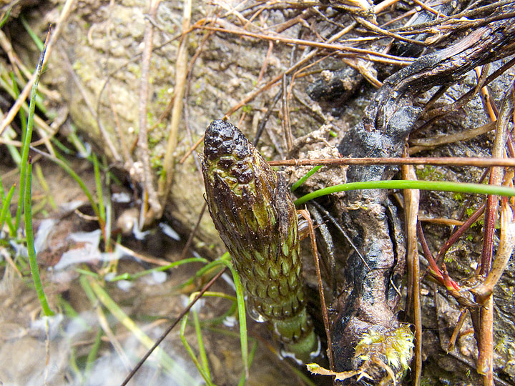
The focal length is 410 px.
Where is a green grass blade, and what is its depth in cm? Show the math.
Position in the image: (28, 139)
Edge pixels: (16, 227), (44, 46)
Size in the image = √((44 - 16)² + (227 - 46)²) = 183 px
Real size ≈ 3.9 cm
Distance from the camera = focal length × real size / size in the image = 410 × 3.9 / 183 = 8.7 cm
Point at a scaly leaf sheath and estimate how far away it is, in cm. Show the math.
Position in the image: (258, 234)
Edge pixels: (217, 120), (303, 360)
Size in the image = √((303 - 217)² + (360 - 120)²) = 255 px
Real size ≈ 4.3 cm
Distance from the camera = focal length × real size / size in the image = 410 × 4.3 / 255 = 6.9 cm
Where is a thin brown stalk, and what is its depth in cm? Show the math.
Position in the image: (316, 44)
Edge pixels: (198, 27), (410, 61)
Size in the image = √((410 - 198)² + (61 - 27)²) = 215 px
Real size ≈ 4.7 cm
Distance from the camera = focal length × real size / size in the image = 410 × 4.7 / 215 = 9.0 cm
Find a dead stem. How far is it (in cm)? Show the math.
Position in the image: (489, 240)
Edge pixels: (485, 384), (513, 83)
Size in the image = √((513 - 485)² + (384 - 83)²) = 302 px
Real size ≈ 5.6 cm
Distance from the camera = focal length × real size / size in the image = 410 × 5.6 / 302 = 7.6 cm
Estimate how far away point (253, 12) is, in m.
0.111
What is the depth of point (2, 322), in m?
0.112
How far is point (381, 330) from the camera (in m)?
0.073
